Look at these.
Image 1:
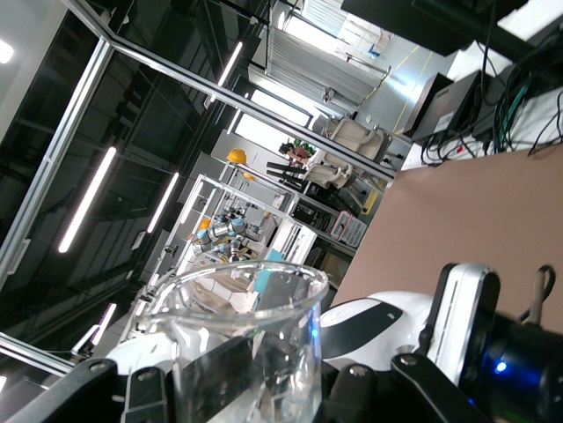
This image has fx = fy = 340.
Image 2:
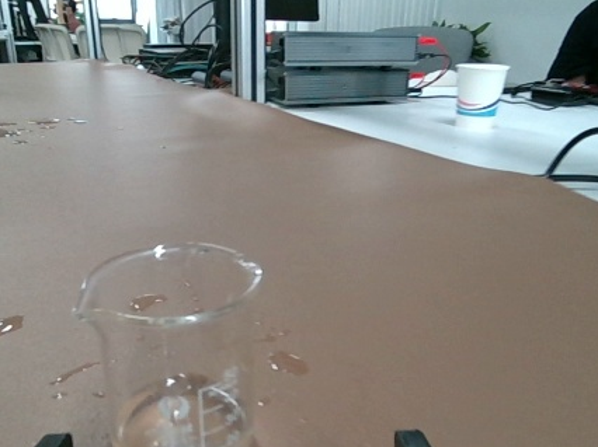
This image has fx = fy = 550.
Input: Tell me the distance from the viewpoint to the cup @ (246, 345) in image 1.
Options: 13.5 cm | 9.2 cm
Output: 9.2 cm
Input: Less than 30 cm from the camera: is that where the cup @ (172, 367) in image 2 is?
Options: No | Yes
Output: Yes
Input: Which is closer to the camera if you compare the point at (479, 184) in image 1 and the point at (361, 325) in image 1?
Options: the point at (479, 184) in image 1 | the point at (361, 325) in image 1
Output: the point at (361, 325) in image 1
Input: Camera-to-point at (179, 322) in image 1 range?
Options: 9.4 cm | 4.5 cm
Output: 9.4 cm
